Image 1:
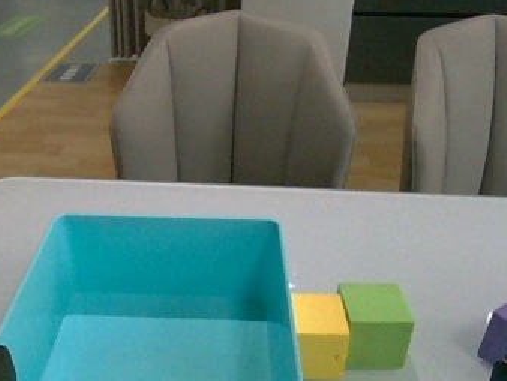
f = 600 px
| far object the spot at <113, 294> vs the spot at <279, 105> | spot at <279, 105> |
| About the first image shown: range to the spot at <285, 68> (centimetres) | 106 |
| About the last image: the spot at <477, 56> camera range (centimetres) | 111 |
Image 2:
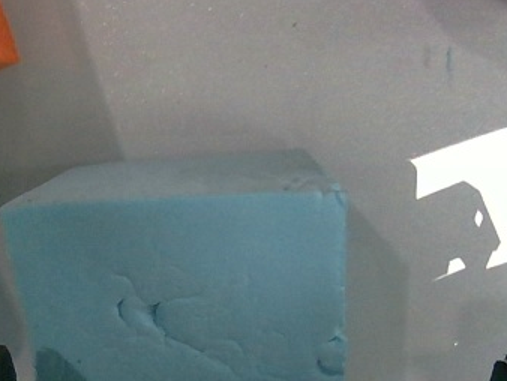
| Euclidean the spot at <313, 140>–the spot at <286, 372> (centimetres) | 8 |
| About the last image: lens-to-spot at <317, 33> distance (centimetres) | 16 |
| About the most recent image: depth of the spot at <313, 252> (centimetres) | 10 |
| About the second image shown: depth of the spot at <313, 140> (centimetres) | 17 |
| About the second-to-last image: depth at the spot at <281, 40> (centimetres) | 105 |
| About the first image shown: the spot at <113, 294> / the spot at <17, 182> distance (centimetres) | 37 |
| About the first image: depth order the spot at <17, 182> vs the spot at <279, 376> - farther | spot at <17, 182> |
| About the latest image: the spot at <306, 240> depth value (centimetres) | 10 |
